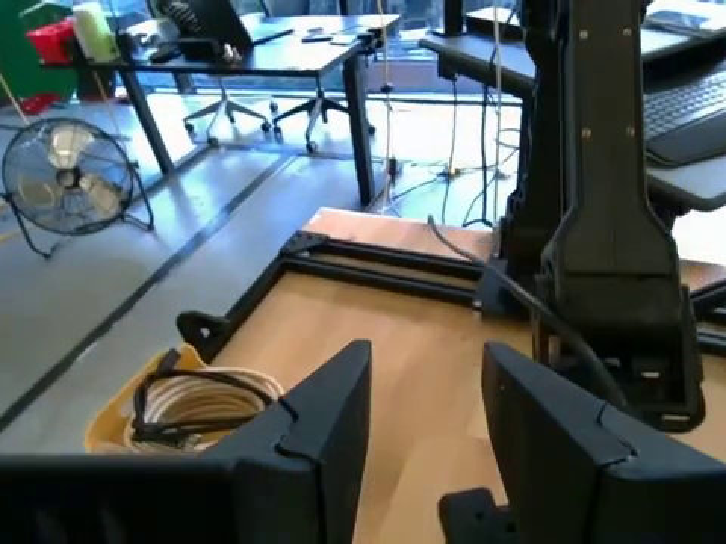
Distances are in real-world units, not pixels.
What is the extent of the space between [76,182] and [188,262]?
704mm

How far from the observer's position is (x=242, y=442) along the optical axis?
6.2 cm

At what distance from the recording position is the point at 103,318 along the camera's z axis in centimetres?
206.9

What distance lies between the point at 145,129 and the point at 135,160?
44.6 cm

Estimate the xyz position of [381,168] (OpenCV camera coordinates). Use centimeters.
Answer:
(10.5, -56.4, 267.6)

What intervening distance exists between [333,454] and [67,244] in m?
2.937

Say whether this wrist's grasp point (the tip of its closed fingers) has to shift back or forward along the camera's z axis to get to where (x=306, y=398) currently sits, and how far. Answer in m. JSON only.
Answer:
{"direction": "back", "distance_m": 0.034}

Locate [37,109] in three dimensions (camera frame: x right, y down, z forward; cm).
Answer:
(-277.1, -138.3, 423.8)

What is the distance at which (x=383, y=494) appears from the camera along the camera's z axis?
19.00 inches

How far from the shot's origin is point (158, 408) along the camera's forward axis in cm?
47.9

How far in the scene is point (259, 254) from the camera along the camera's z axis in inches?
89.80

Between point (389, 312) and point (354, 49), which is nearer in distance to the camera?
point (389, 312)

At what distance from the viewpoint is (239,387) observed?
51.9cm

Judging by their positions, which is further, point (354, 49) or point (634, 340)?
point (354, 49)

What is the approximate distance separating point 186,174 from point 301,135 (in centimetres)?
78.1

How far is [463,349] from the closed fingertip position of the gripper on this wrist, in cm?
52.3

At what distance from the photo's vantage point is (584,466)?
6.1 centimetres

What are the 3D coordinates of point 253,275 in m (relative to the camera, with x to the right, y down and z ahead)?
(-0.478, 0.017, 2.160)

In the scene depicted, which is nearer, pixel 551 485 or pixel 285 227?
pixel 551 485

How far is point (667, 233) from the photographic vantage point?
10.13 inches

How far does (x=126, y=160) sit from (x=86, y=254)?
1.662ft

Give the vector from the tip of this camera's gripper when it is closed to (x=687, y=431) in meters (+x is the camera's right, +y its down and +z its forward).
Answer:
(0.157, 0.064, 0.139)

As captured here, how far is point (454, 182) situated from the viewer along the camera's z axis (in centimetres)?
250.1

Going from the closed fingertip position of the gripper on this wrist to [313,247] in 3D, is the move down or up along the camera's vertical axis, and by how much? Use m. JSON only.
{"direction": "up", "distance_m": 0.060}

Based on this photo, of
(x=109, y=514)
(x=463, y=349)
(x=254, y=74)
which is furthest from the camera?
(x=254, y=74)

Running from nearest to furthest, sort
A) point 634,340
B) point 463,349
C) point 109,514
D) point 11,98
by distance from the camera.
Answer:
point 109,514 → point 634,340 → point 463,349 → point 11,98

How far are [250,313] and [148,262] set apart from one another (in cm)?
185.7
